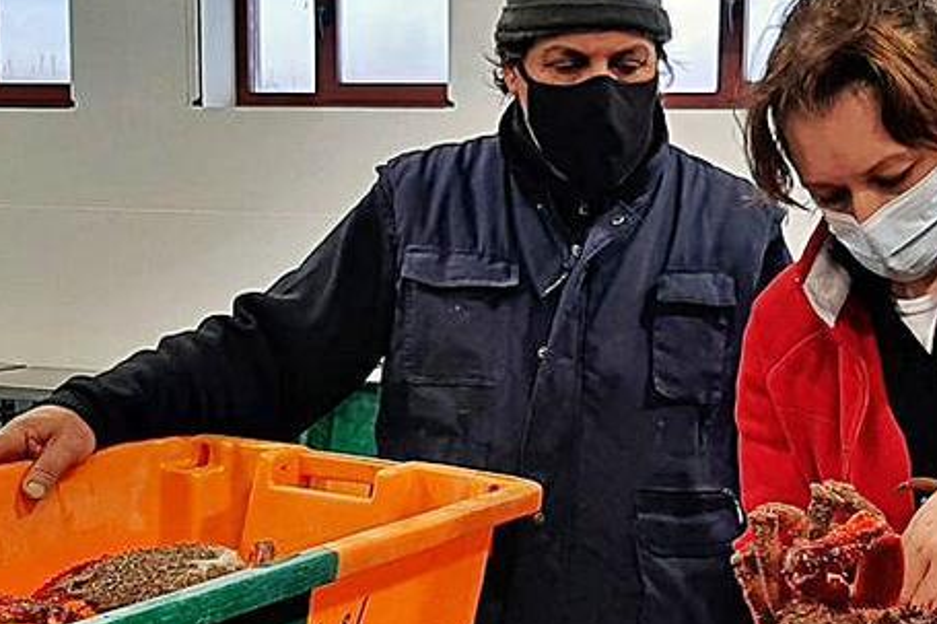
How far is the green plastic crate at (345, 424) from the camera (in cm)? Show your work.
Opposite edges: (302, 440), (375, 440)
Actual size ≈ 16.3 cm
Apparent size = 375 - 302 = 73 px
Focal length ≈ 1780 px
Depth = focal length × actual size / apparent size = 1780 × 16.3 / 73 = 397.5 cm
